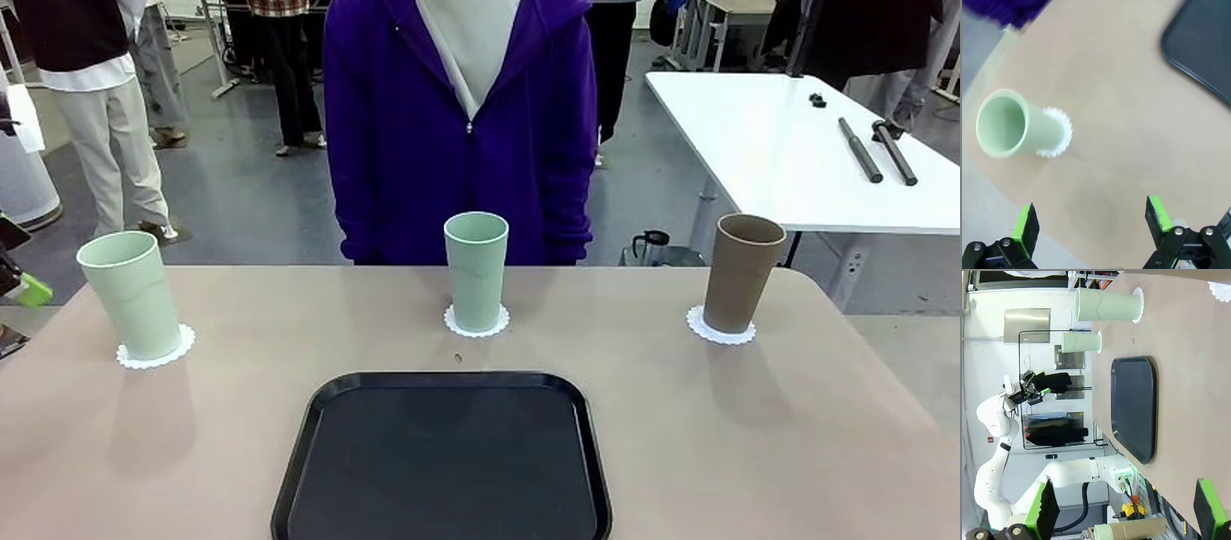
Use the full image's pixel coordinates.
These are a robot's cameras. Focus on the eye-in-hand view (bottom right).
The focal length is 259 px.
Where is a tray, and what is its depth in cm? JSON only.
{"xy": [1134, 408], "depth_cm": 70.3}
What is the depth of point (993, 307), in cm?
385.0
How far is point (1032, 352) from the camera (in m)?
4.155
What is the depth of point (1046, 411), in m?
4.372
